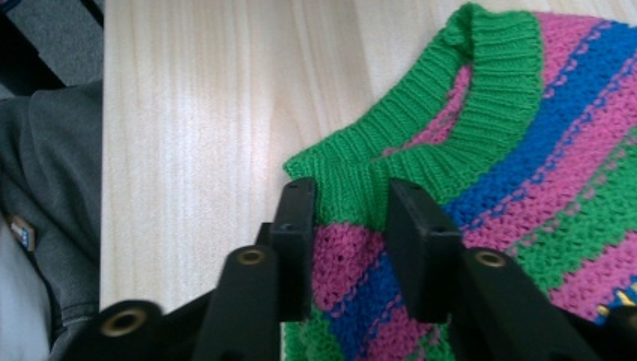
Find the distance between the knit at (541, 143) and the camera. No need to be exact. about 88 millimetres
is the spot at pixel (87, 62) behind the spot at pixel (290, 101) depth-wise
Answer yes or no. yes
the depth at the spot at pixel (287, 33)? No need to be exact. about 137 millimetres
